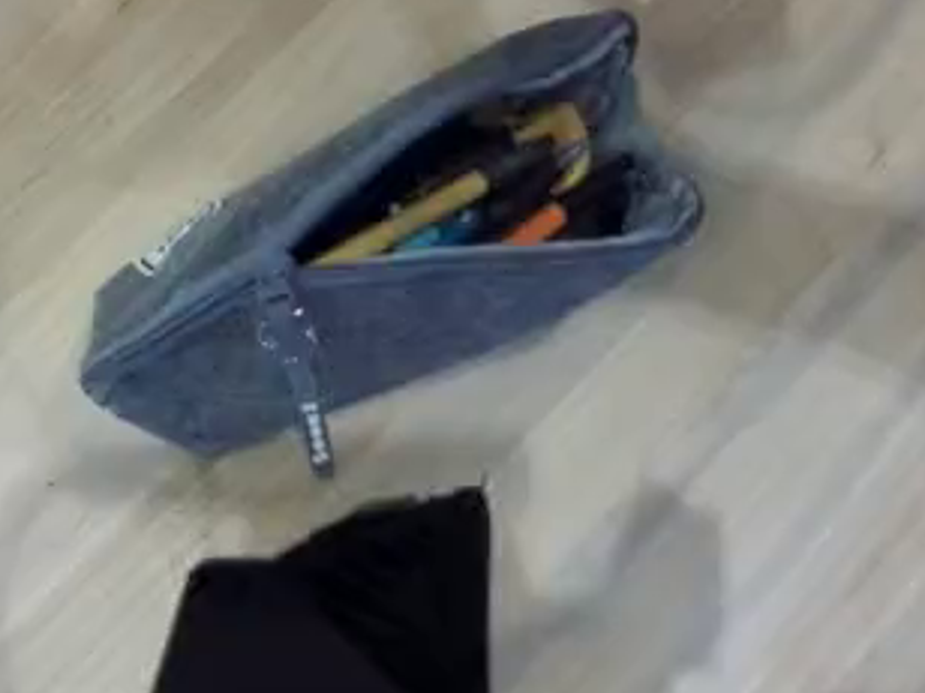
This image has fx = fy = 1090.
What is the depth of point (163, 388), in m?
0.378
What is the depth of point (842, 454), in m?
0.474
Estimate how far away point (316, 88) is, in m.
0.448
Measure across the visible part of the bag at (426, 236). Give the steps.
Real span ≈ 22.8 cm
Opposite edges: (140, 425), (634, 100)
Span in the image = √((634 - 140)² + (425 - 100)²) = 591 px
